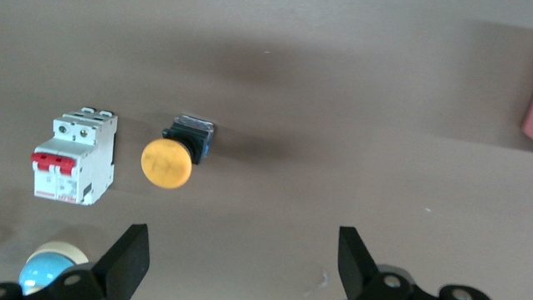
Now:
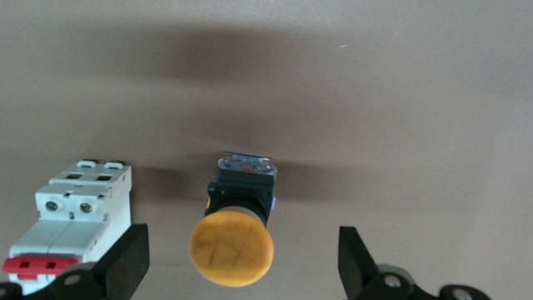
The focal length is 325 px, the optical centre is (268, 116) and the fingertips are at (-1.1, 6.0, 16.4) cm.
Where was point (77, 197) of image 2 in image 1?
[79, 126]
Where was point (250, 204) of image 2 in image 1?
[186, 143]
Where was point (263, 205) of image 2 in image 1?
[194, 146]
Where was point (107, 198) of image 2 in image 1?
[98, 130]
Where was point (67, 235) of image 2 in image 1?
[70, 147]
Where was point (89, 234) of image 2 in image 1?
[83, 149]
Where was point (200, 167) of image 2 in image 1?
[164, 122]
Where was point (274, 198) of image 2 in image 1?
[207, 146]
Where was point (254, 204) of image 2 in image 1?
[189, 144]
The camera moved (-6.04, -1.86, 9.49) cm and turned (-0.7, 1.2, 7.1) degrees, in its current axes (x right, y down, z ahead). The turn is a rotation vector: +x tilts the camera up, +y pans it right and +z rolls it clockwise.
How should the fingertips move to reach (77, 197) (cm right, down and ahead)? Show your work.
Same point in image 1: (79, 126)
Lens distortion: small
With the camera's turn undone = (79, 126) rotated by (0.7, -1.2, -7.1) degrees = (72, 146)
Shift in y = 146 − 197 = -51 px
Pixels from centre = 146 − 116 = 30 px
Depth = (focal length × move down − pixels from centre × move ahead) / shift = (325 × (-1.86) − 30 × 9.49) / (-51) = (-604.5 − 284.7) / (-51) = -889.2 / (-51) = 17.4 cm
Right of the camera = (x − centre x) × depth / focal length = (77 − 268) × 17.4 / 325 = -10.2 cm
Down from the camera = (y − centre y) × depth / focal length = (197 − 116) × 17.4 / 325 = 4.3 cm
From the fingertips = (right, down, depth) − fingertips = (-10.2, 4.3, 17.4) − (-1.1, 6.0, 16.4) = (-9.1, -1.7, 1.0) cm
Between the fingers? no
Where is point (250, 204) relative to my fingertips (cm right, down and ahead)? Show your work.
Same point in image 1: (186, 143)
Lens distortion: small
With the camera's turn undone = (186, 143) rotated by (0.7, -1.2, -7.1) degrees = (183, 150)
Shift in x = 183 − 250 = -67 px
Pixels from centre = 183 − 268 = -85 px
Depth = (focal length × move right − pixels from centre × move ahead) / shift = (325 × (-6.04) − (-85) × 9.49) / (-67) = (-1963 − (-806.65)) / (-67) = -1156.35 / (-67) = 17.3 cm
Right of the camera = (x − centre x) × depth / focal length = (250 − 268) × 17.3 / 325 = -1.0 cm
Down from the camera = (y − centre y) × depth / focal length = (204 − 116) × 17.3 / 325 = 4.7 cm
From the fingertips = (right, down, depth) − fingertips = (-1.0, 4.7, 17.3) − (-1.1, 6.0, 16.4) = (0.1, -1.3, 0.9) cm
Between the fingers? maybe
